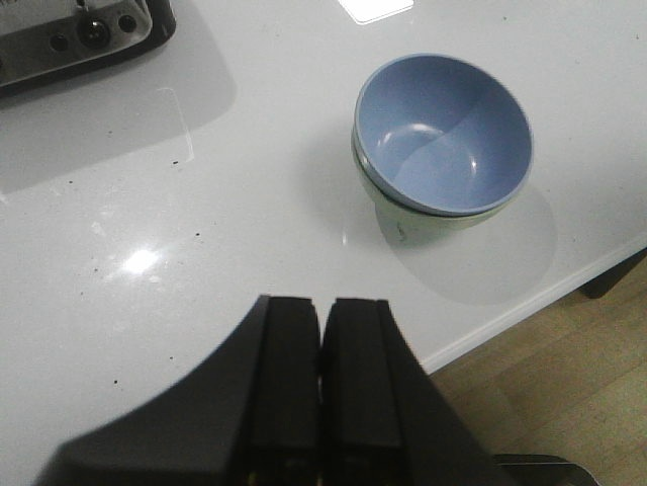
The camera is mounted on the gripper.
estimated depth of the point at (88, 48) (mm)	437
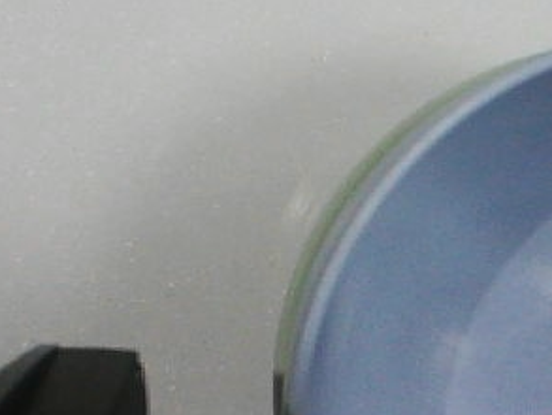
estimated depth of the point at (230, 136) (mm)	223
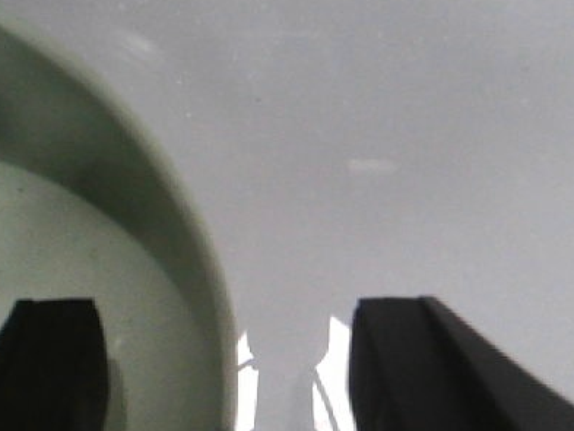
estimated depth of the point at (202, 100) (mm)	174
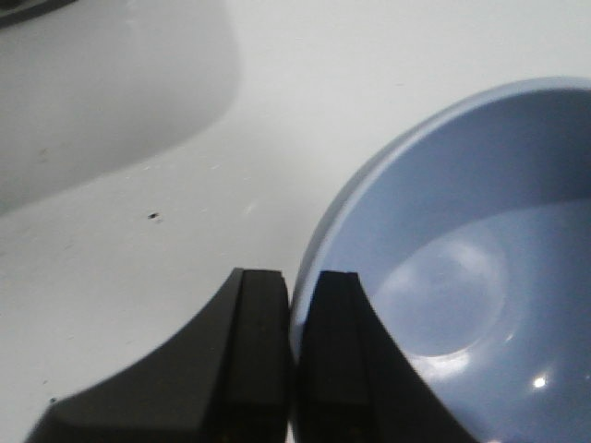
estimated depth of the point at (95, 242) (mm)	256
